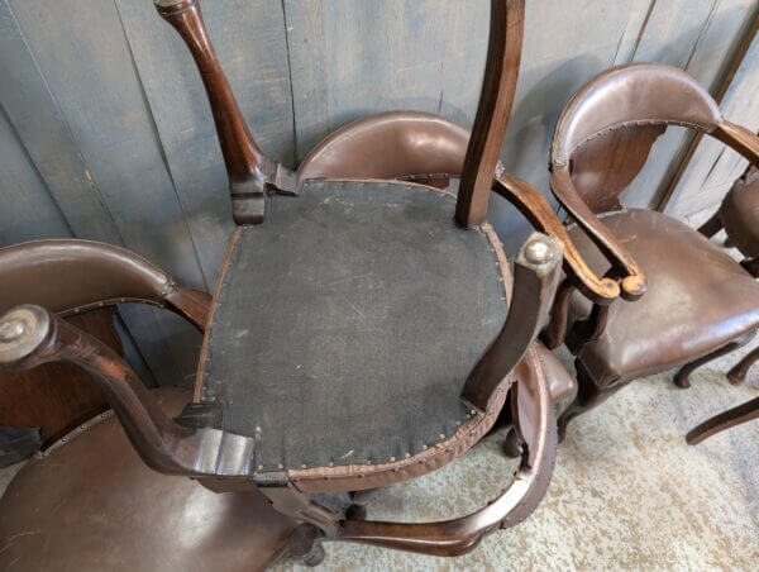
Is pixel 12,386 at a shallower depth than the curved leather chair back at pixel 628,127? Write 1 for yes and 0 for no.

1

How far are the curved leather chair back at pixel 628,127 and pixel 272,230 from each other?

Somewhere around 100.0 cm.

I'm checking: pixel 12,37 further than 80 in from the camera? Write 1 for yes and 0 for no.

0

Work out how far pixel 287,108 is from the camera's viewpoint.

About 145.5 cm.

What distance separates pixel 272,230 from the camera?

It's 130.0 cm away.

